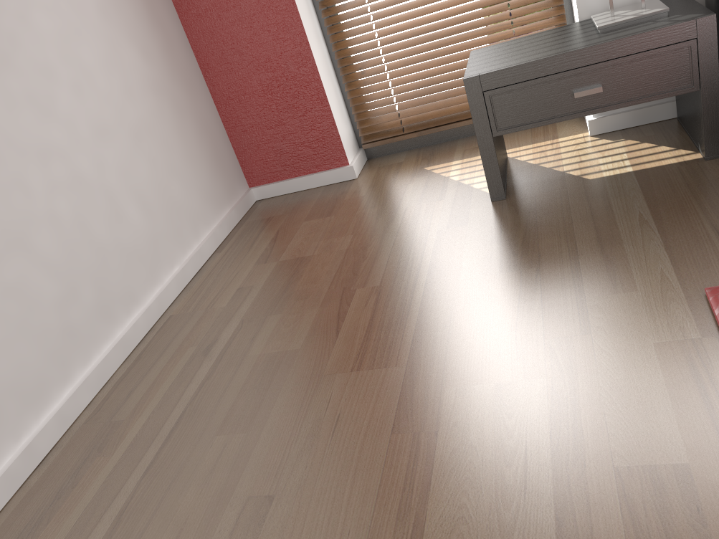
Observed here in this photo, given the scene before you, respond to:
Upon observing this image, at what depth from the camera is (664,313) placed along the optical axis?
1374mm

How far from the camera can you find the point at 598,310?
145cm

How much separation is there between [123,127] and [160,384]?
3.03 feet

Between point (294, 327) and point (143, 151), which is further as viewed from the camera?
point (143, 151)

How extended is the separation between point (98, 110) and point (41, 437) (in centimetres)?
103

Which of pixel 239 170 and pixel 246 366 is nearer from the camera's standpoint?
pixel 246 366

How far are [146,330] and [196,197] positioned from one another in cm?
65

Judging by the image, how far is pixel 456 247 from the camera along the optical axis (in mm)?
1934

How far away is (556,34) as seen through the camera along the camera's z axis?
6.91ft

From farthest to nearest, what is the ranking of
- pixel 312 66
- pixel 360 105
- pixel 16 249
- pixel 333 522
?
pixel 360 105 → pixel 312 66 → pixel 16 249 → pixel 333 522

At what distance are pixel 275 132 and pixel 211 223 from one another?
1.68ft

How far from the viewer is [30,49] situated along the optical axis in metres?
1.82

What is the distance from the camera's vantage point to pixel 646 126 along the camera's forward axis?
90.6 inches

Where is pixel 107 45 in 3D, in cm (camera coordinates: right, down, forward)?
(-85, -76, 215)

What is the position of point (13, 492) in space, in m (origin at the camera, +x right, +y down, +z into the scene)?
(-0.83, 0.53, 1.52)

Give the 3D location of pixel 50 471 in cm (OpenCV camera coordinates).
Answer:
(-76, 50, 156)

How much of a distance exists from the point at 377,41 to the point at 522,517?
2128 mm

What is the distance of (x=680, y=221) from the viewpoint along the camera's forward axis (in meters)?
1.67

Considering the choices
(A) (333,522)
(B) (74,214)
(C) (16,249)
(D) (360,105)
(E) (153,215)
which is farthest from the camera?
(D) (360,105)

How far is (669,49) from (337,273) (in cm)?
116

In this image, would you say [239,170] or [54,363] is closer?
[54,363]

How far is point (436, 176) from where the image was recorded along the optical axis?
8.22ft

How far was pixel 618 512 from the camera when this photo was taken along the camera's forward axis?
100cm
